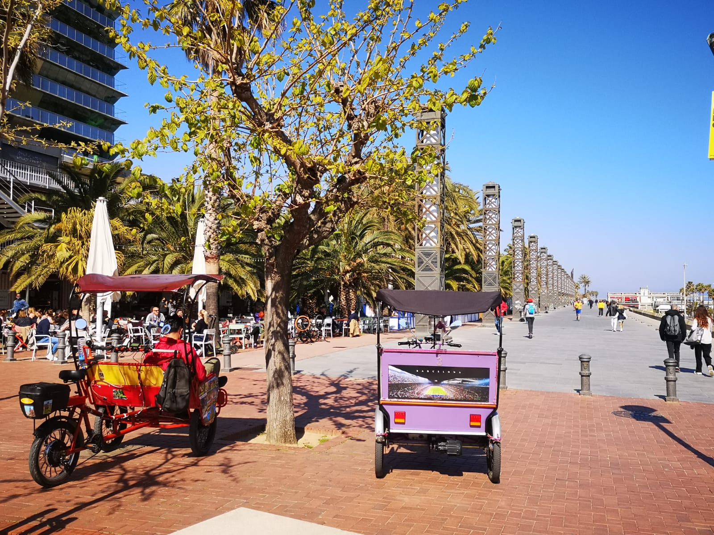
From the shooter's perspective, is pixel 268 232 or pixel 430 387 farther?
pixel 268 232

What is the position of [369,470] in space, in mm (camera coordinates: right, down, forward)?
(142, 2348, 6938)

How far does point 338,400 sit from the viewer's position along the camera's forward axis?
38.1 feet

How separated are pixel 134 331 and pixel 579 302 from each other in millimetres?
38743

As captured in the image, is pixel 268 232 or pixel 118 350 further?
pixel 118 350

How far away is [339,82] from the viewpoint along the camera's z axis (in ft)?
26.5

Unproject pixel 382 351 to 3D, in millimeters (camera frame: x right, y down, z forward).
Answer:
(279, 932, 6637)

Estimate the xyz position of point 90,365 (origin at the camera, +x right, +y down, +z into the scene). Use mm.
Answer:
(-3148, 1156, 7074)

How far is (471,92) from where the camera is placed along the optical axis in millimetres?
6902

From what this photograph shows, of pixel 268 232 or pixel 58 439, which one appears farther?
pixel 268 232

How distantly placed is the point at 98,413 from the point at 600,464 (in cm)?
604

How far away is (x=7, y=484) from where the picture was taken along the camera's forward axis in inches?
239

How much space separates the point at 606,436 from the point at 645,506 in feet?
10.2

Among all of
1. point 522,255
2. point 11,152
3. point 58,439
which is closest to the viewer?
point 58,439

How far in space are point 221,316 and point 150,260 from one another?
13176mm

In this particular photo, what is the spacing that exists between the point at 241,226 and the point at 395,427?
3.49 metres

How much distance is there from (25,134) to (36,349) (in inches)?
853

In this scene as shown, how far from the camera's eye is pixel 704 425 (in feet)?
30.6

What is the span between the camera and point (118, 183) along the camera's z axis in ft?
92.7

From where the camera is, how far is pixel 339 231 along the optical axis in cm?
915

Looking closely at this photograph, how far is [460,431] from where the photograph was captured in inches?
261

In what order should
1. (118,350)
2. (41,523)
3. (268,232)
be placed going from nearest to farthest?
1. (41,523)
2. (268,232)
3. (118,350)

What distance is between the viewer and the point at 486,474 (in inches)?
271
